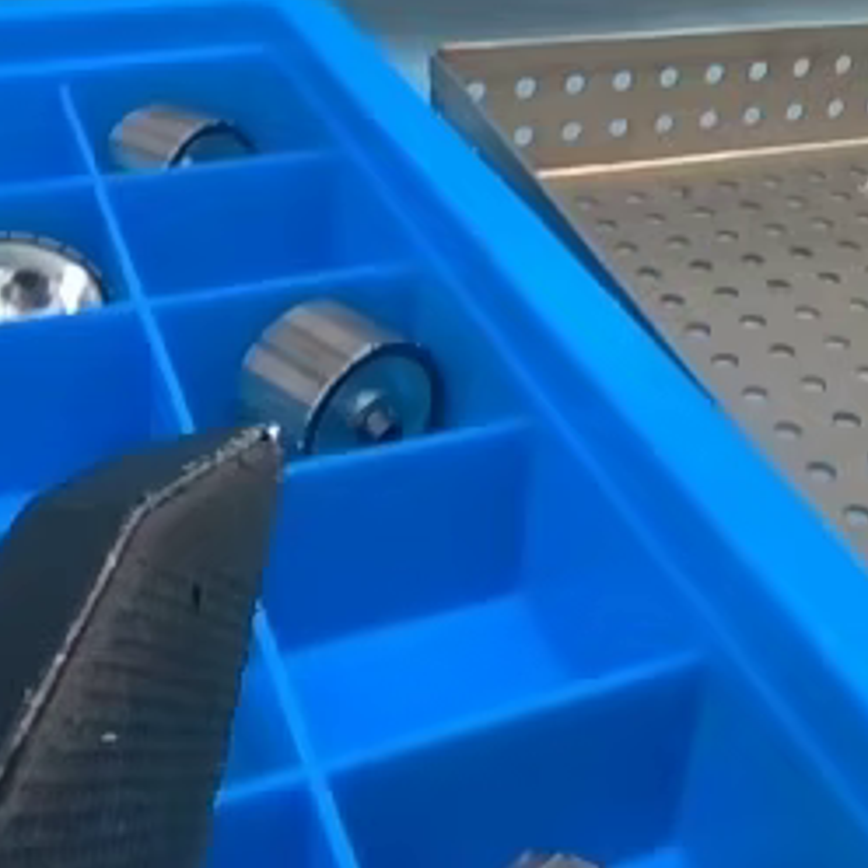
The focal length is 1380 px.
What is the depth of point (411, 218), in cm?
27.1
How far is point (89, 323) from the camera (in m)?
0.24
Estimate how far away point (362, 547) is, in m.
0.22
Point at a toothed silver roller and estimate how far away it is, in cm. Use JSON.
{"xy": [337, 376], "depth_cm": 24.0}
